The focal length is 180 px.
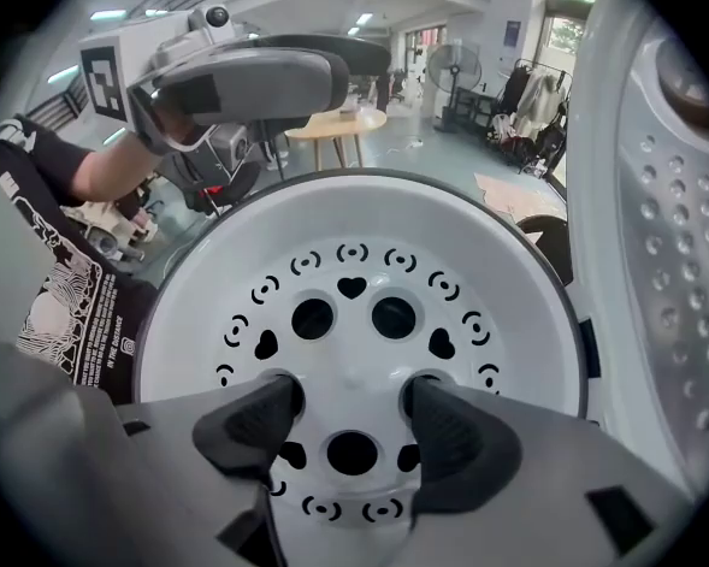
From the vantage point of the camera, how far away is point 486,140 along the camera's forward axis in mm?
2613

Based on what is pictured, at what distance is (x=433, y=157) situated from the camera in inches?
93.62

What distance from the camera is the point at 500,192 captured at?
1.931 metres

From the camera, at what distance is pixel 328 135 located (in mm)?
920

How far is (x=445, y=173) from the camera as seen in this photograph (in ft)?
7.021

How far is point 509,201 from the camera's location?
6.036 ft

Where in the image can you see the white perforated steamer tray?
(360, 249)

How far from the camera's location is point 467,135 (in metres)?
2.846
